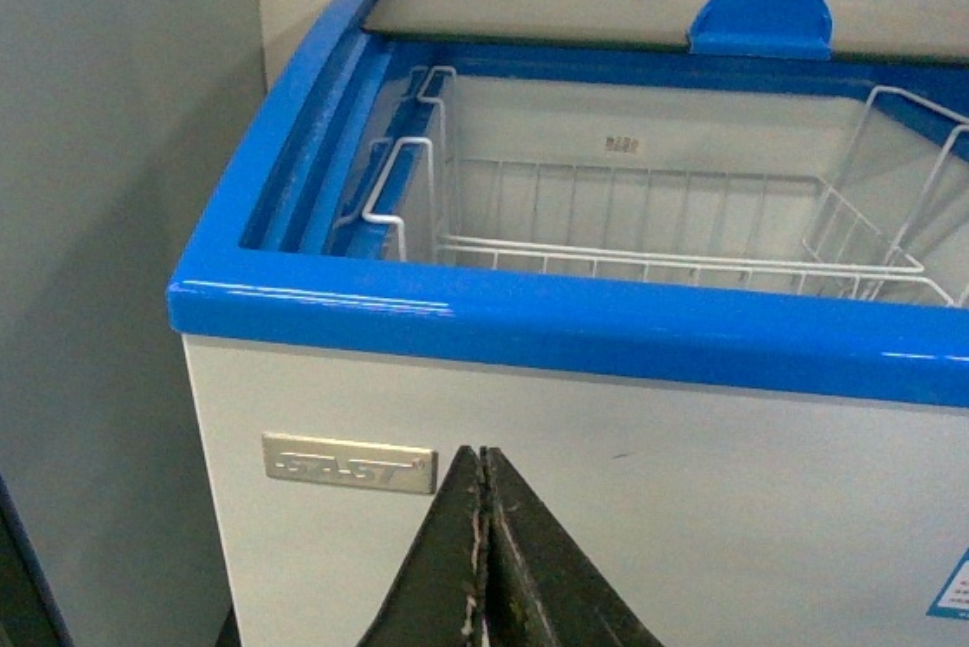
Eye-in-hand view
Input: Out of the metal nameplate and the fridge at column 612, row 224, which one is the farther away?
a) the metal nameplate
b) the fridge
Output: b) the fridge
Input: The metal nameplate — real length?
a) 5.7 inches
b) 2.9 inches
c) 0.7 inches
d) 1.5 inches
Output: b) 2.9 inches
